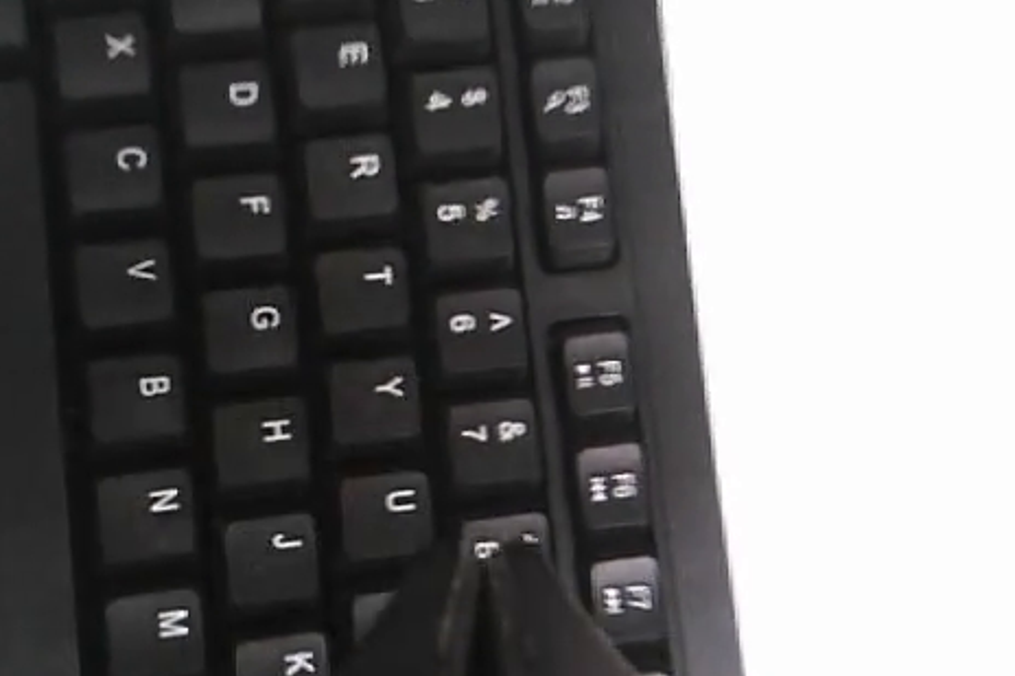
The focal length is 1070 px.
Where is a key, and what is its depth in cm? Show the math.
Position in the image: (272, 554)
Endpoints: (225, 567), (317, 561)
Apparent size = sqrt((317 - 225)**2 + (567 - 561)**2) = 92 px
Real size ~ 1.4 cm
Depth = focal length * real size / apparent size = 1070 * 1.4 / 92 = 16.3 cm
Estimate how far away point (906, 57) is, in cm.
21.1
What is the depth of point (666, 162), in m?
0.18
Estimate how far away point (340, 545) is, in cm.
17.2
